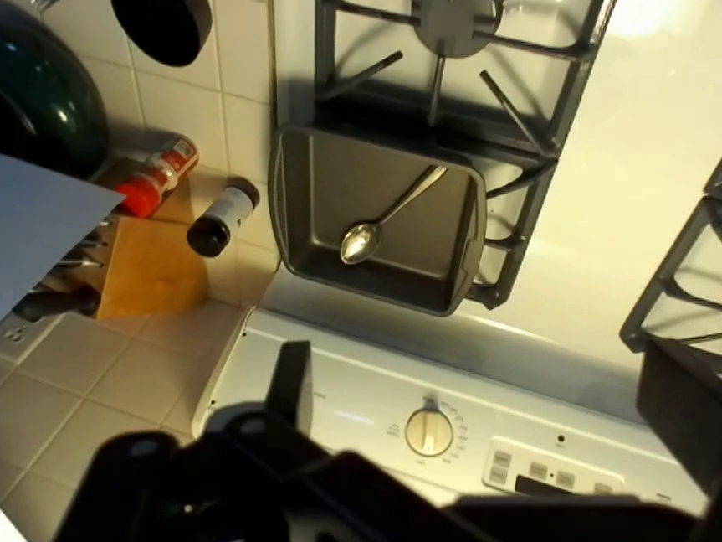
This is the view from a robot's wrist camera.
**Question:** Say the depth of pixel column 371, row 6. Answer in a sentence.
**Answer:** From the viewpoint of this photo, pixel column 371, row 6 is 59.4 centimeters away.

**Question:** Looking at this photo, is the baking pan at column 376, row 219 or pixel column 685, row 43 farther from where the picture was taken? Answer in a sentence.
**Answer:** Of the baking pan at column 376, row 219 and pixel column 685, row 43, the one with the larger depth is the baking pan at column 376, row 219.

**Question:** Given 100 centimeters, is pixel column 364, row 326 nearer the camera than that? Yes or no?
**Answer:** Yes

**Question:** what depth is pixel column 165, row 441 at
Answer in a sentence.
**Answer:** From where the picture was taken, pixel column 165, row 441 is about 10.9 centimeters away.

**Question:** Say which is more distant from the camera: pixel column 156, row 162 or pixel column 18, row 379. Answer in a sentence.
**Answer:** Between pixel column 156, row 162 and pixel column 18, row 379, the object deeper in the scene is pixel column 18, row 379.

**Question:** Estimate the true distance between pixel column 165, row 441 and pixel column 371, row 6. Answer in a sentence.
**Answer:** Taking depth into account, pixel column 165, row 441 and pixel column 371, row 6 are 56.3 centimeters apart.

